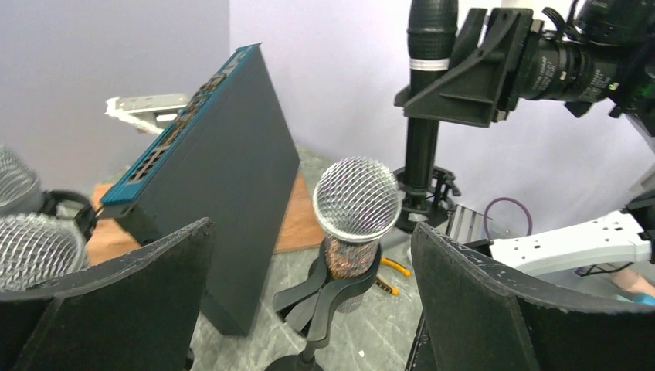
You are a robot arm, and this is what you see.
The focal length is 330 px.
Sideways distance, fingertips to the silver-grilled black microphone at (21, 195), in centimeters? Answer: It's 20.0 centimeters left.
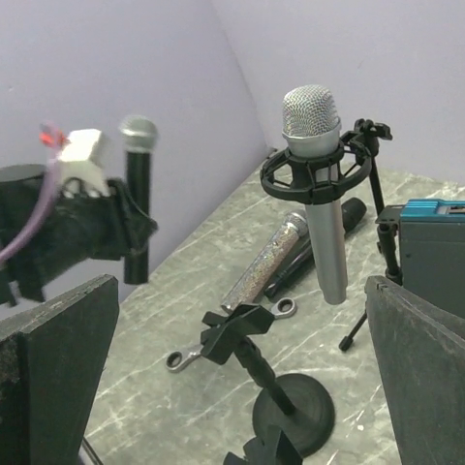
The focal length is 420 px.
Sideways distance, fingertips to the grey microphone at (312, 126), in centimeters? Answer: It's 5.0 centimeters right.
